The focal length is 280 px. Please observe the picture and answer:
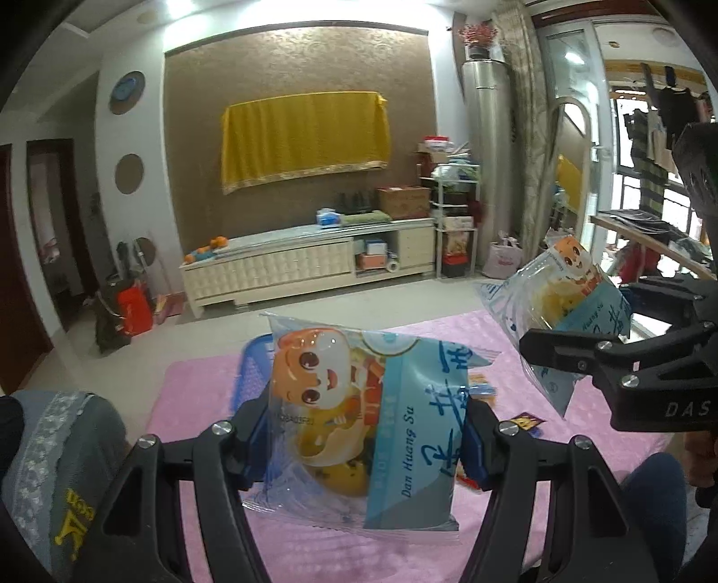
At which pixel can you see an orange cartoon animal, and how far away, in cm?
(359,426), 8.3 cm

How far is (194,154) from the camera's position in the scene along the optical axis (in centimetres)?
138.2

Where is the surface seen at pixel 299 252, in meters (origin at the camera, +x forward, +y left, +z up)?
(1.582, 0.377, 0.289)

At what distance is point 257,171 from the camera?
59.52 inches

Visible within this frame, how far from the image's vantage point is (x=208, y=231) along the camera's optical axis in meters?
1.661

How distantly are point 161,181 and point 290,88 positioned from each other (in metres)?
1.058

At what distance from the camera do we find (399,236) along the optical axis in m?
1.714

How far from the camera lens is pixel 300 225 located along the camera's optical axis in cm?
183.1

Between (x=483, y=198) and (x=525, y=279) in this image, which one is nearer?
(x=525, y=279)

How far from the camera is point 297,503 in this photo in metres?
0.076

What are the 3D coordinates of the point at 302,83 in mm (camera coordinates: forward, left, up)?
(1355, 398, 1430)

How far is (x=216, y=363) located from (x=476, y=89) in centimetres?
214.4

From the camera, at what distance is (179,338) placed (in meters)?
1.377

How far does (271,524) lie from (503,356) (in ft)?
1.794

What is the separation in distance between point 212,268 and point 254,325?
0.438 m

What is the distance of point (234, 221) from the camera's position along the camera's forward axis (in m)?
1.688

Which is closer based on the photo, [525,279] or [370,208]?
[525,279]

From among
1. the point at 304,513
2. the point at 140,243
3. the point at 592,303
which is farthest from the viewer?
the point at 140,243
